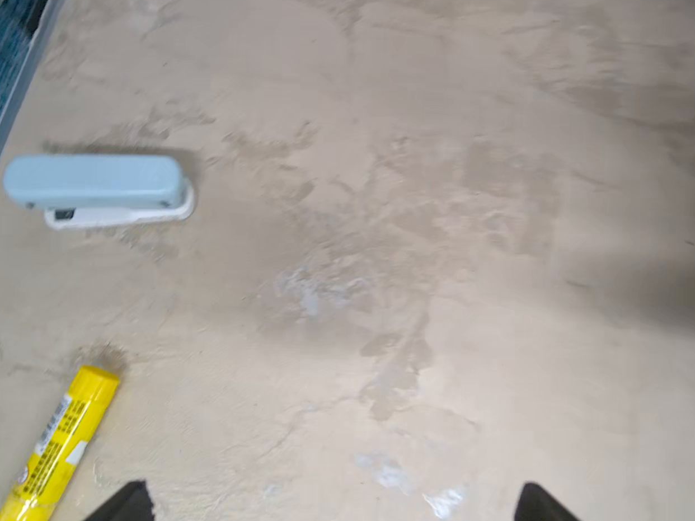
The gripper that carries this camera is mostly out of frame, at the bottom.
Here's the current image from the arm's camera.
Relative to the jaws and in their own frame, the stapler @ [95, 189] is 15 cm to the left, 3 cm up and 18 cm forward.
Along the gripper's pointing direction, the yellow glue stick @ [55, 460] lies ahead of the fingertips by 9 cm.
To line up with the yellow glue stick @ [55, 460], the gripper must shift left.
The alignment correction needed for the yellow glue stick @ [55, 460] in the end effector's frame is 17 cm to the left and 10 cm down.
